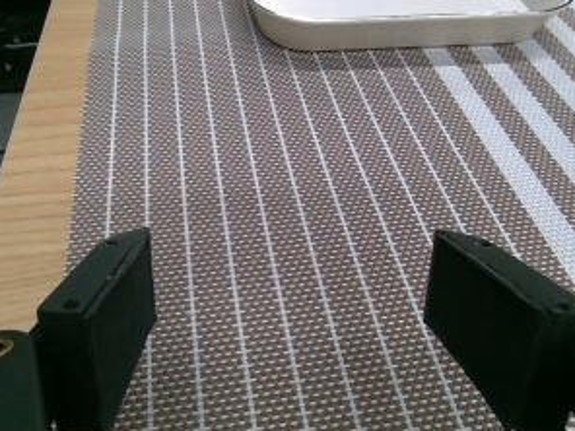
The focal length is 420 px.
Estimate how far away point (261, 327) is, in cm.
11.9
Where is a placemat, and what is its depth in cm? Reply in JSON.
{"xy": [292, 160], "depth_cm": 15.4}
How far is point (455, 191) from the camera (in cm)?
14.6
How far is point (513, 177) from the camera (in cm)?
15.0
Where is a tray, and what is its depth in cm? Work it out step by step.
Location: (307, 24)
Edges: (259, 25), (542, 25)
Size in pixels = 542 - 259 = 283 px
Real size: about 12.6 cm
Depth = focal length * real size / size in pixels = 420 * 12.6 / 283 = 18.7 cm
